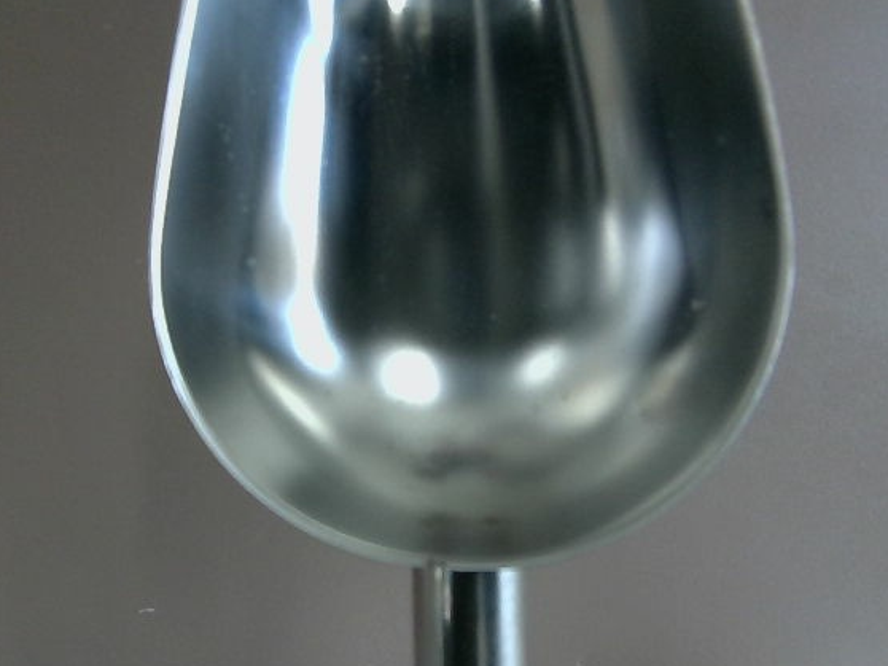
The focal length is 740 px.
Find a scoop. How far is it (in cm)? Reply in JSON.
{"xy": [471, 255], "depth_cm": 13.0}
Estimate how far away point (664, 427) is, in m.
0.132
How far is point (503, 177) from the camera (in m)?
0.130
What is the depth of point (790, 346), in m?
0.308
